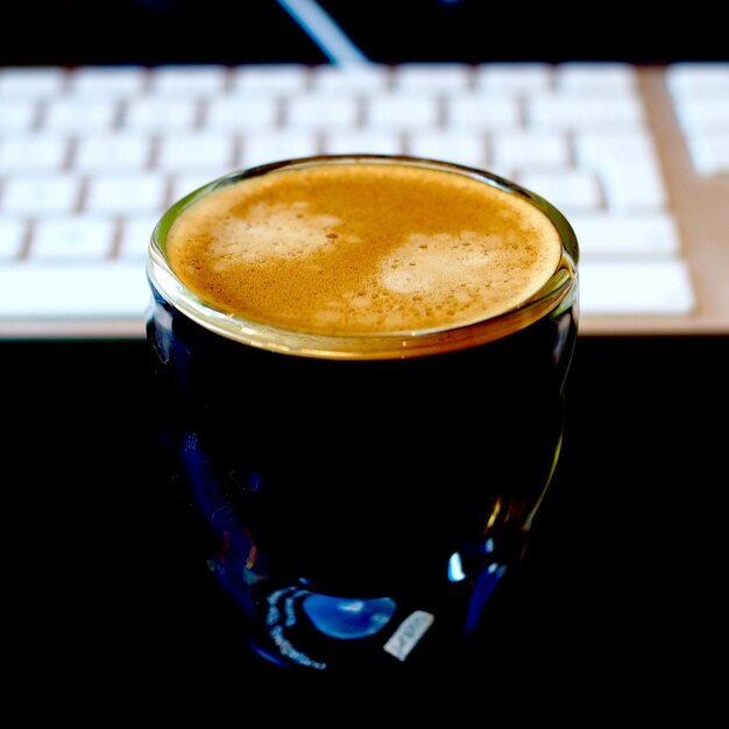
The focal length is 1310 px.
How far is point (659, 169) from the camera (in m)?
0.292
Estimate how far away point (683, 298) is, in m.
0.258
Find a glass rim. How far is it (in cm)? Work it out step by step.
Position in the image: (363, 342)
Edges: (147, 276), (577, 280)
Size in the image = √((577 - 147)² + (280 - 276)²) = 430 px
Real size ≈ 6.3 cm
Depth = focal length × real size / size in the image = 1310 × 6.3 / 430 = 19.2 cm
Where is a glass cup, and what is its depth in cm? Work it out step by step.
Position in the image: (361, 413)
Edges: (351, 669), (372, 155)
Size in the image = √((372 - 351)² + (669 - 155)²) = 514 px
Real size ≈ 8.5 cm
Depth = focal length × real size / size in the image = 1310 × 8.5 / 514 = 21.7 cm
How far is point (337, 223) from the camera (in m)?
0.225
